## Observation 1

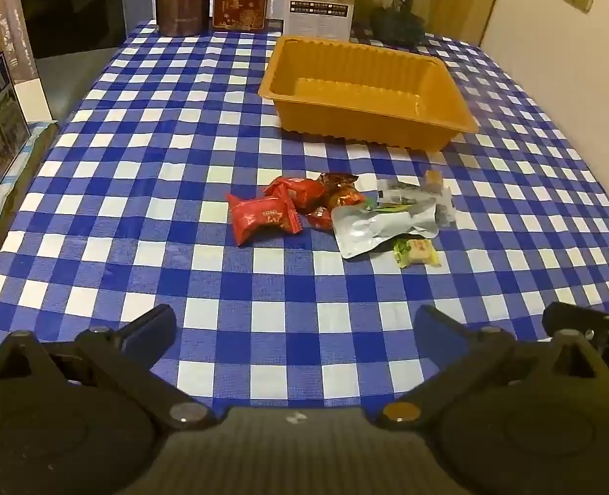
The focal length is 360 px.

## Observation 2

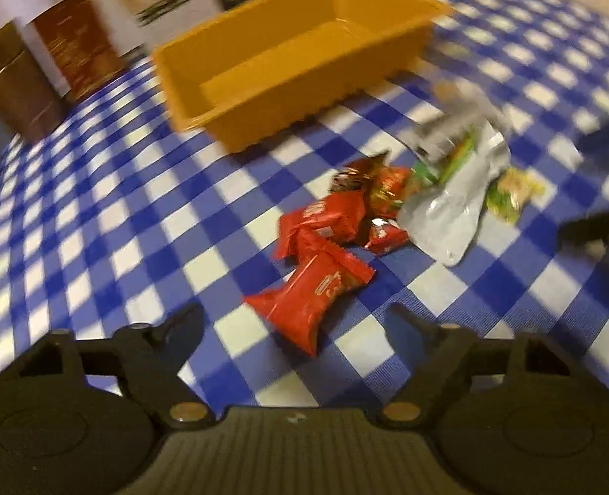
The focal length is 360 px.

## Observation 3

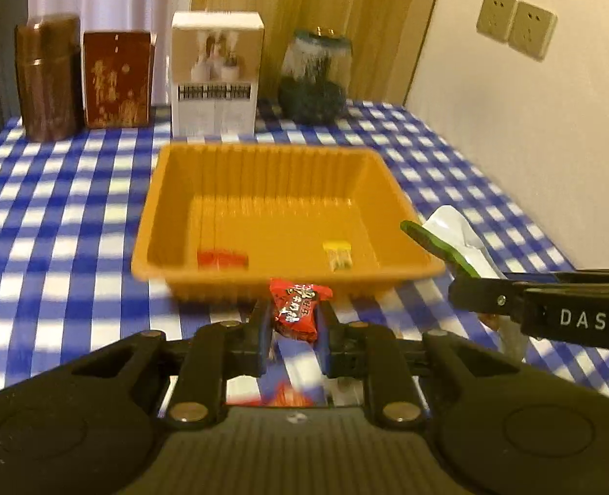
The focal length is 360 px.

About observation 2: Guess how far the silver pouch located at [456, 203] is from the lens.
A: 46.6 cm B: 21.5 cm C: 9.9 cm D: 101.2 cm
B
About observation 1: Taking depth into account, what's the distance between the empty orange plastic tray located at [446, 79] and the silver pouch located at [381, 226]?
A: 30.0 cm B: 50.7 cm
A
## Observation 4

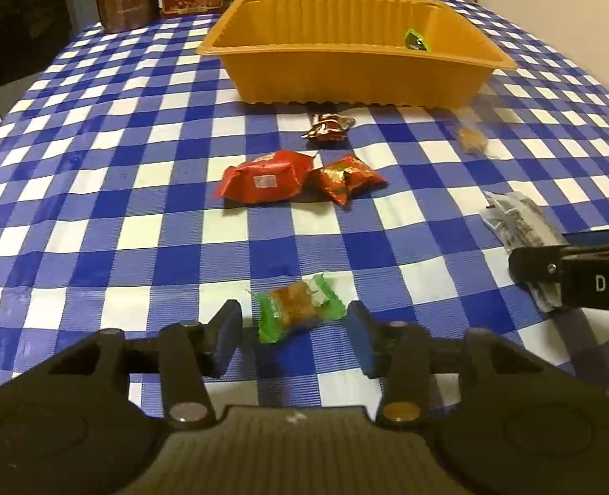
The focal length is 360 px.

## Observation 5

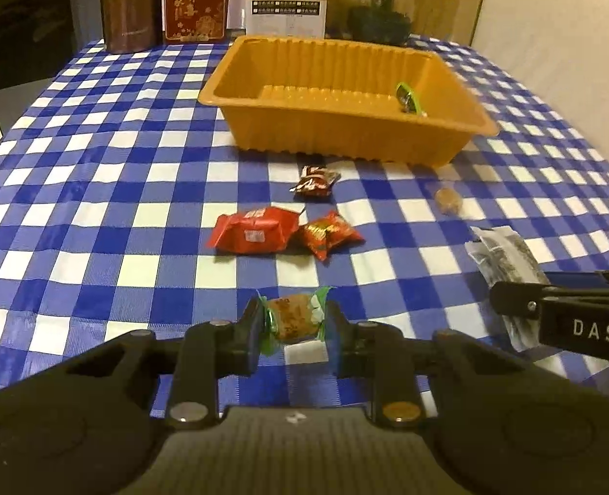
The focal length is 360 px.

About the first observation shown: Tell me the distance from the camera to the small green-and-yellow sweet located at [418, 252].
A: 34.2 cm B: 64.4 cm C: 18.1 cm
A
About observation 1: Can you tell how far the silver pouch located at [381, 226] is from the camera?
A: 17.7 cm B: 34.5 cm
B
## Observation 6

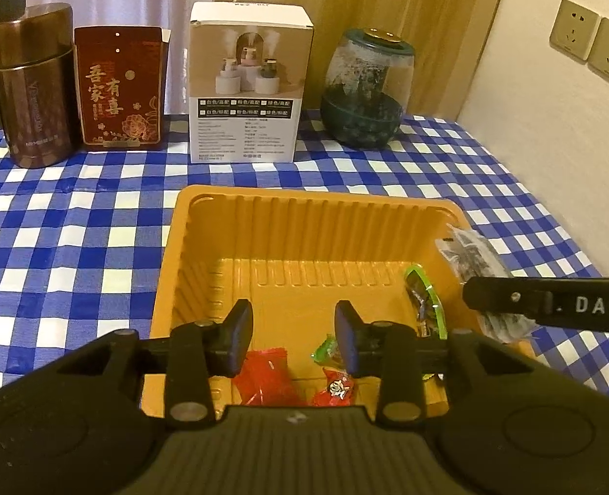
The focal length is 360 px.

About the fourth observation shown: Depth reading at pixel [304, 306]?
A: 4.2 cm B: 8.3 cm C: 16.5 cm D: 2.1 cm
C
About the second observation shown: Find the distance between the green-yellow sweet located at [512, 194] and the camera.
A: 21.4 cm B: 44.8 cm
A
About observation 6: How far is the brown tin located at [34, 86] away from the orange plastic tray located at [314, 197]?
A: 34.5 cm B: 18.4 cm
A
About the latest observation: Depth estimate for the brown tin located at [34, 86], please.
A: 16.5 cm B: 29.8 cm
B
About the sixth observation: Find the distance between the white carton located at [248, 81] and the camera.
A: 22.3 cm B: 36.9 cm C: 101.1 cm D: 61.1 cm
B
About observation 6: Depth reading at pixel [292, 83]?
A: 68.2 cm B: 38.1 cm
B
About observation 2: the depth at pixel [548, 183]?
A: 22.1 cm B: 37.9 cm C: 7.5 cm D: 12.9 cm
A
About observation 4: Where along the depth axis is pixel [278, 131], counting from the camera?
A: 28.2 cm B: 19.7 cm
A
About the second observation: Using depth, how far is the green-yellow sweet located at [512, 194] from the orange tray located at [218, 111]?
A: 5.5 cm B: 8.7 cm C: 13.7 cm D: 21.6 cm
D
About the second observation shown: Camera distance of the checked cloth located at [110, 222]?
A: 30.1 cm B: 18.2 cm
A
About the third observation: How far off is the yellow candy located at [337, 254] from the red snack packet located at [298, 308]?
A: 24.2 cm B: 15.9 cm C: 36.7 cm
A
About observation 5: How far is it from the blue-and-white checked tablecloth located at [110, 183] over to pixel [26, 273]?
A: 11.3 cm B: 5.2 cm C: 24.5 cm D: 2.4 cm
A
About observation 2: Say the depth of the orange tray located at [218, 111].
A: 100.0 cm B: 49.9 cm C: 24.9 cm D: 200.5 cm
C
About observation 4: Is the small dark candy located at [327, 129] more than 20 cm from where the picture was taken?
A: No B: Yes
B
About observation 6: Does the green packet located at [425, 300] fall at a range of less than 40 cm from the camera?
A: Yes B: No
A
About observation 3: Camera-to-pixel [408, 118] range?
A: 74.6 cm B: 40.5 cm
A
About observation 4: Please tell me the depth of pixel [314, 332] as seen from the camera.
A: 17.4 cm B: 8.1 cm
A
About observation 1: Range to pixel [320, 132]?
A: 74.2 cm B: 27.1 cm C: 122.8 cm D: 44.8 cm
D
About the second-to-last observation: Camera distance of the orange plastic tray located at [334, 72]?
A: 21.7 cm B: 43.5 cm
B
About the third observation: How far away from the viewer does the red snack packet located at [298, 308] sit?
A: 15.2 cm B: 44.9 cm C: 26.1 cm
A
